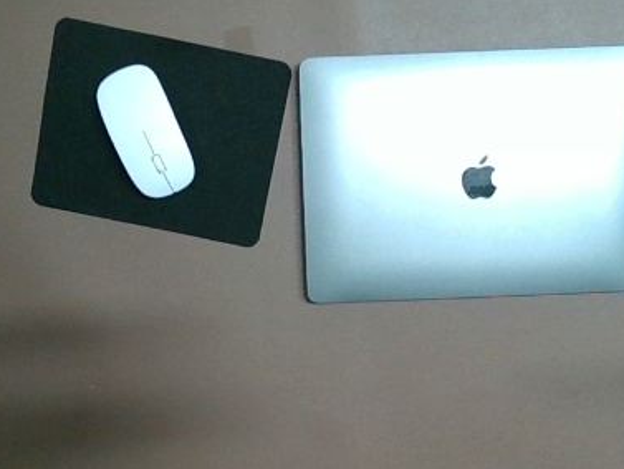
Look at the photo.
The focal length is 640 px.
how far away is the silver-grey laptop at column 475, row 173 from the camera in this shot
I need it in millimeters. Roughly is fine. About 572 millimetres.
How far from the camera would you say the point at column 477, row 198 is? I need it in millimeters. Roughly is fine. About 574 millimetres.
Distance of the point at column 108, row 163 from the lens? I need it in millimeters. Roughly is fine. About 562 millimetres.
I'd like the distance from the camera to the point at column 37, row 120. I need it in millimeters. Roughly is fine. About 557 millimetres.
